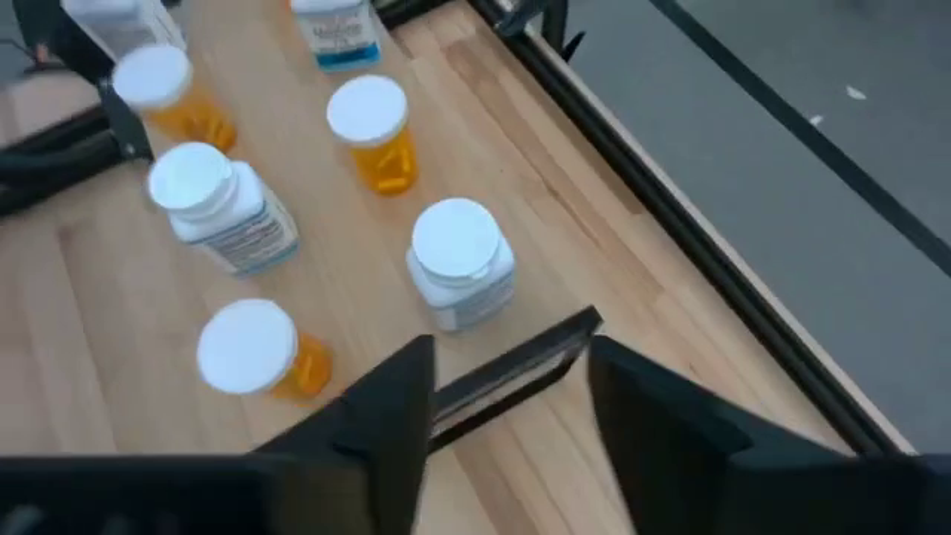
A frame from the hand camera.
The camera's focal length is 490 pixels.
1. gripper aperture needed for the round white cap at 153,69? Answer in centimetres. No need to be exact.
I'd say 4 centimetres.
